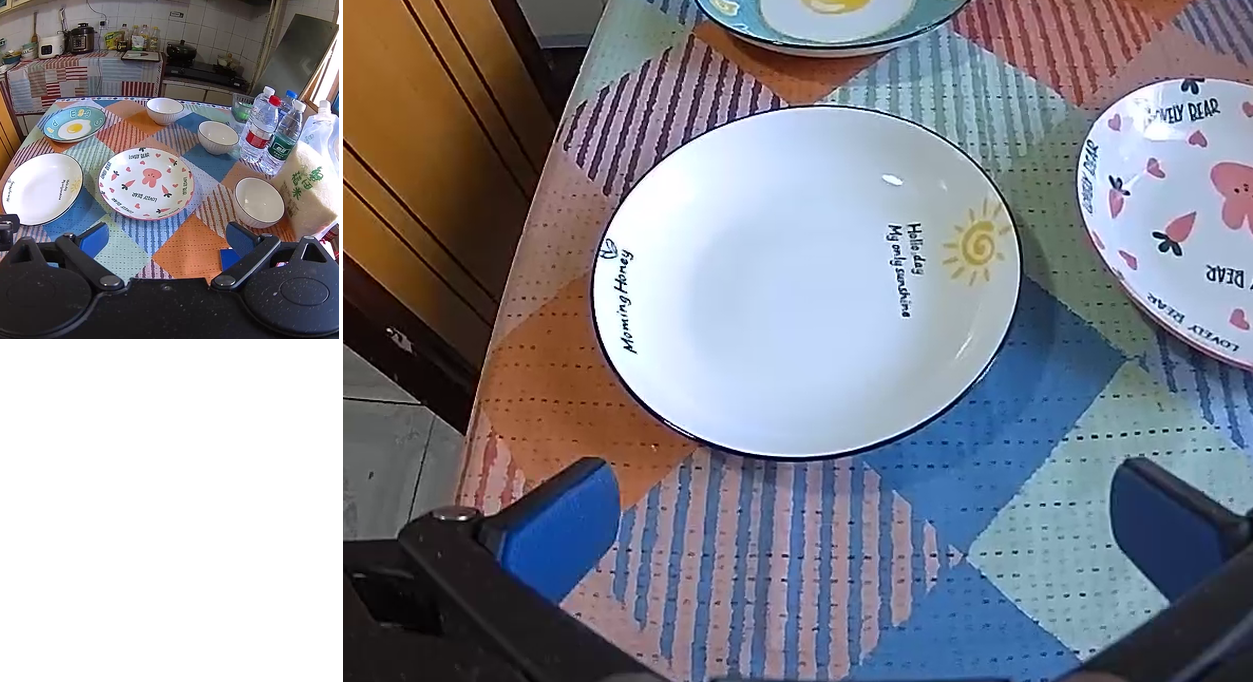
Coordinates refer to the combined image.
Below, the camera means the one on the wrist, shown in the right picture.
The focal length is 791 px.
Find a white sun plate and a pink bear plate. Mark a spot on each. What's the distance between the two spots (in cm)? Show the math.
White sun plate: pixel (804, 279), depth: about 39.1 cm
Pink bear plate: pixel (1250, 227), depth: about 39.8 cm
Gap in the image plane: about 24.5 cm
Depth gap = 39.8 - 39.1 = 0.7 cm
Distance = sqrt(gap in the image plane^2 + depth gap^2) = sqrt(24.5^2 + 0.7^2) = 24.5 cm
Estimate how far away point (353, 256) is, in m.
0.408
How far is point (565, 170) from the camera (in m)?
0.454
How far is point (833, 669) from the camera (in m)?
0.287
